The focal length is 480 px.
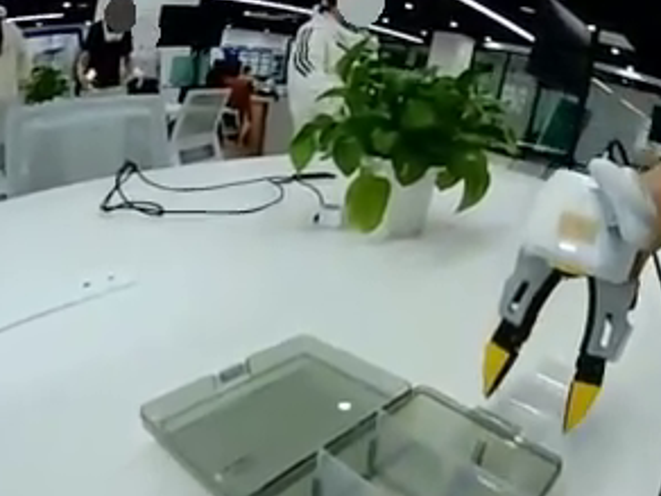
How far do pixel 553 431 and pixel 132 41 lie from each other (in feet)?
13.62

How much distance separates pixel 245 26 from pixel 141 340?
18.657ft

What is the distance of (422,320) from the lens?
505 millimetres

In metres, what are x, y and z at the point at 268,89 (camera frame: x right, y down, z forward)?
(-0.688, -1.643, 4.737)

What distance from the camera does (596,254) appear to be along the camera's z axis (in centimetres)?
24.2

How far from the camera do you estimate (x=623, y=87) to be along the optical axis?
15.288 ft

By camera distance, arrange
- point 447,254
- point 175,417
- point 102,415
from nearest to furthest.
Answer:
point 175,417, point 102,415, point 447,254

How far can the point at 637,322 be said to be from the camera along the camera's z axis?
56.7 centimetres

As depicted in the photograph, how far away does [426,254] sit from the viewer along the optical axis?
2.326ft

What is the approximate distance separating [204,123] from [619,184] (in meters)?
2.92

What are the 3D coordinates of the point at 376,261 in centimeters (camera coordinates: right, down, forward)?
(6.4, 1.9, 66.0)

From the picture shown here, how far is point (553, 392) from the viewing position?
39.1 centimetres

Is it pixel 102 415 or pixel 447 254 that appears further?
pixel 447 254

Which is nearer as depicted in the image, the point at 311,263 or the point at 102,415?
the point at 102,415

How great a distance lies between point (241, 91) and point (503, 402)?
14.544ft

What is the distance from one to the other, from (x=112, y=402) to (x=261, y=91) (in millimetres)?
4746

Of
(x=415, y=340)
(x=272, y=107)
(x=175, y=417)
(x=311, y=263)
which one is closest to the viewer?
(x=175, y=417)

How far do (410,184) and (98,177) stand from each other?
79.5 centimetres

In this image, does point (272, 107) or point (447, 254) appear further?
point (272, 107)

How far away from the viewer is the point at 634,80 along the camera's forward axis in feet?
15.00

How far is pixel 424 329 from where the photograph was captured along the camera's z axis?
1.599 ft

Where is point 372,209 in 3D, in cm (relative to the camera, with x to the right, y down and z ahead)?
(6.0, -5.7, 70.3)

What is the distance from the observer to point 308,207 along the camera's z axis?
0.89 meters
